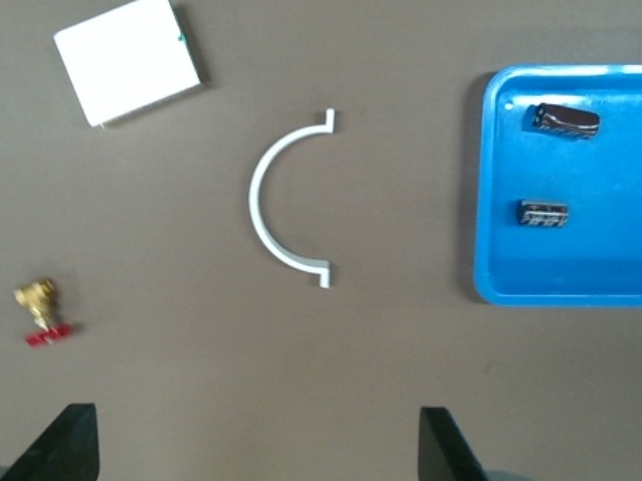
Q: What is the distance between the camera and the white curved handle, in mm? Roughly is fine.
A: 623 mm
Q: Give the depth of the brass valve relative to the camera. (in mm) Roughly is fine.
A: 641 mm
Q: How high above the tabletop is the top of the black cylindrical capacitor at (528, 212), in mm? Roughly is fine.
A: 30 mm
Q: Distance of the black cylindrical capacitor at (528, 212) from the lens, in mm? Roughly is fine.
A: 600 mm
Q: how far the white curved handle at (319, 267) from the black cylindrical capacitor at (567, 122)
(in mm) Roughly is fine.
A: 310 mm
